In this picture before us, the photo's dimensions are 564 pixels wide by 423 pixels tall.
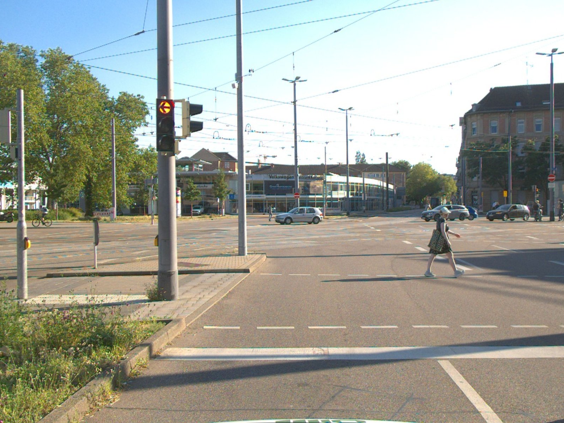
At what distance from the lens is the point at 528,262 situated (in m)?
16.9

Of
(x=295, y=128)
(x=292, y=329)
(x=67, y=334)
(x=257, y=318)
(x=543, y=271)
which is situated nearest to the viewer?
(x=67, y=334)

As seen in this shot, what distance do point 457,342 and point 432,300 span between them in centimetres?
317

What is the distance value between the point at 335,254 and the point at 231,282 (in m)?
7.70

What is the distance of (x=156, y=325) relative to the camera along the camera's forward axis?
6.75 meters

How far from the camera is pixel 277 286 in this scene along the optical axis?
11.2 meters

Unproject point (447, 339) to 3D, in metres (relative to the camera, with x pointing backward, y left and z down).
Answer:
(-6.79, -1.98, 1.46)

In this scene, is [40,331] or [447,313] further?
[447,313]

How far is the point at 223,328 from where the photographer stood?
732cm

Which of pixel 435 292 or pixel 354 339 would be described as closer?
pixel 354 339

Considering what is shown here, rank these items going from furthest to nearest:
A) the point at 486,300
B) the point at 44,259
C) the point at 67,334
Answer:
1. the point at 44,259
2. the point at 486,300
3. the point at 67,334

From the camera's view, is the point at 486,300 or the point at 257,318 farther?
the point at 486,300

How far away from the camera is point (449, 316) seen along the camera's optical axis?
829 centimetres

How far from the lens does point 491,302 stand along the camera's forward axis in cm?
942

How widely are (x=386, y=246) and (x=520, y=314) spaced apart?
1371cm

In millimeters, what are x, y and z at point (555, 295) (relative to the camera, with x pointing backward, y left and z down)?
(-10315, -4985, 1467)

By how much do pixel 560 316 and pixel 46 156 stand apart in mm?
72267

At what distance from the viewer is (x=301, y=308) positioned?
8.74 m

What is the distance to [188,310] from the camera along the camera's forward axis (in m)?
8.29

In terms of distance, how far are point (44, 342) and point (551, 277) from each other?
11.3 meters

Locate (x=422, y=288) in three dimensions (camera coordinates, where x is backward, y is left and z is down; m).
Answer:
(-11.27, -2.79, 1.45)

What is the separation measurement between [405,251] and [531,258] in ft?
13.4

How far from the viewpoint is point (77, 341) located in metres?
5.85
